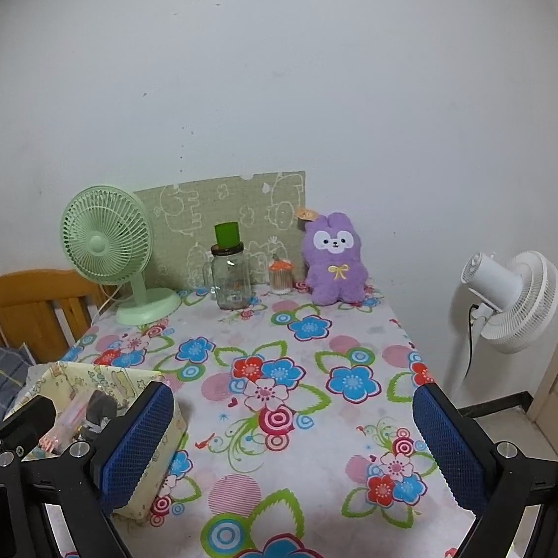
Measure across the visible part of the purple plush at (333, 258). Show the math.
Real size ≈ 12.1 cm
Edge pixels: (306, 262), (359, 256)
Size in pixels = √((359 − 306)² + (262 − 256)²) = 53 px
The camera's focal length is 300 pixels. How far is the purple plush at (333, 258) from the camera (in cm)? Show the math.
Depth = focal length × real size ÷ size in pixels = 300 × 12.1 ÷ 53 = 68.5 cm
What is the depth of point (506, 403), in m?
1.095
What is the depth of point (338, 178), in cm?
68.5
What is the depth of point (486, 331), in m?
0.679
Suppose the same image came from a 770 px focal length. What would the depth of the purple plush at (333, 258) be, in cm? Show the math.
Depth = focal length × real size ÷ size in pixels = 770 × 12.1 ÷ 53 = 175.8 cm
